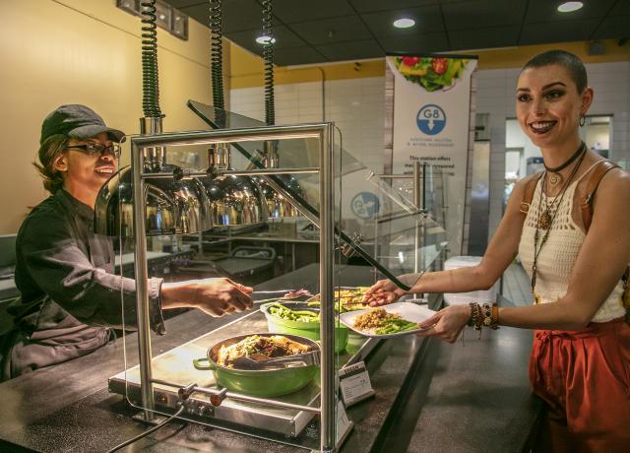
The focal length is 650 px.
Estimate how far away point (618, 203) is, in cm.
164.7
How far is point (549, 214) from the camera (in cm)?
180.8
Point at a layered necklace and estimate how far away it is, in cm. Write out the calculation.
Pixel: (549, 209)
Endpoints: (532, 291), (583, 142)
Apparent span = sqrt((583 - 532)^2 + (291 - 142)^2) = 157 px
Real span: about 43.8 cm
Depth = focal length * real span / apparent span = 650 * 43.8 / 157 = 181.3 cm
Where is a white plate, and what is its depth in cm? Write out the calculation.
Pixel: (391, 308)
Endpoints: (342, 322), (434, 312)
Apparent span = sqrt((434 - 342)^2 + (322 - 312)^2) = 93 px
Real span: about 28.9 cm
Depth = focal length * real span / apparent span = 650 * 28.9 / 93 = 202.0 cm
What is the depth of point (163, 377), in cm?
150.4
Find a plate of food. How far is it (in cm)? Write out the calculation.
Pixel: (387, 319)
Endpoints: (343, 323), (434, 313)
Apparent span = sqrt((434 - 343)^2 + (323 - 313)^2) = 92 px
Real span: about 26.0 cm
Depth = focal length * real span / apparent span = 650 * 26.0 / 92 = 183.7 cm
